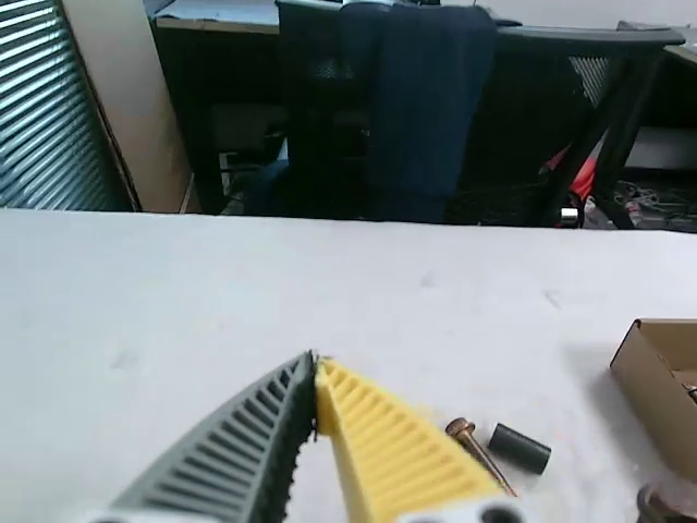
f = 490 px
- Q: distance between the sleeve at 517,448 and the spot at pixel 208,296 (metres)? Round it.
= 0.30
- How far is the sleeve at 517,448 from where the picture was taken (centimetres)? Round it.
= 33
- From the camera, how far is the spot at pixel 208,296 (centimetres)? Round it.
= 47
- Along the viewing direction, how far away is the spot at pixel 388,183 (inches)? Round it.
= 29
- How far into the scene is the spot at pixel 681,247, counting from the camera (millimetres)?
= 564
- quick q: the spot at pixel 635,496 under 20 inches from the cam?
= yes
